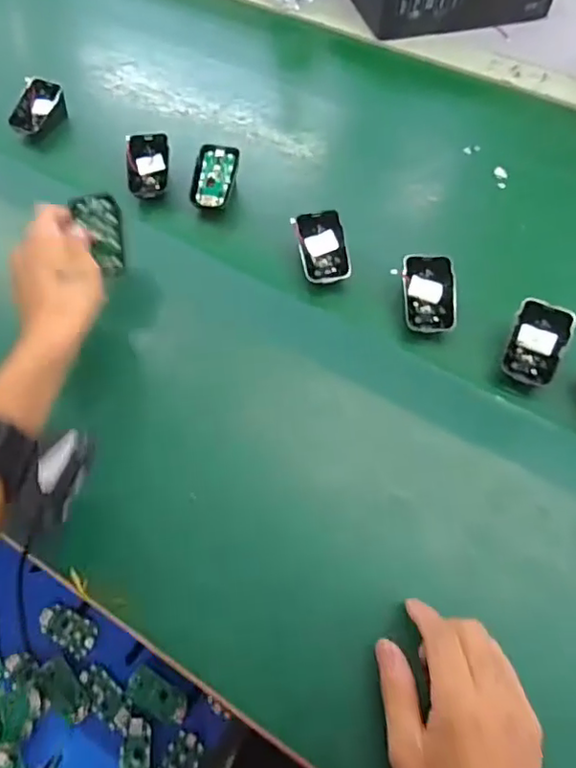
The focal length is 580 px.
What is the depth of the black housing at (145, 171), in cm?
61.3
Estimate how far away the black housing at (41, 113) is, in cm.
66.9
